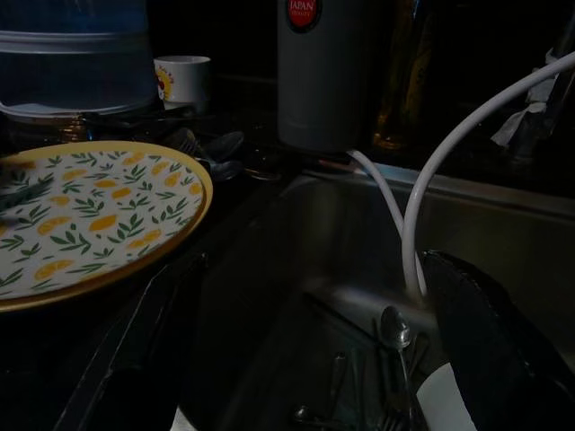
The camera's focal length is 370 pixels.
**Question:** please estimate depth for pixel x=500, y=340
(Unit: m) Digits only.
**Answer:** 0.072

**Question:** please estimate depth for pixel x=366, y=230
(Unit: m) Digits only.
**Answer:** 0.461

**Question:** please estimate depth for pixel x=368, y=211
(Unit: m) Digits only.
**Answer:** 0.453

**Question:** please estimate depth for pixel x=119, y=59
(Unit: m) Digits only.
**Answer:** 0.512

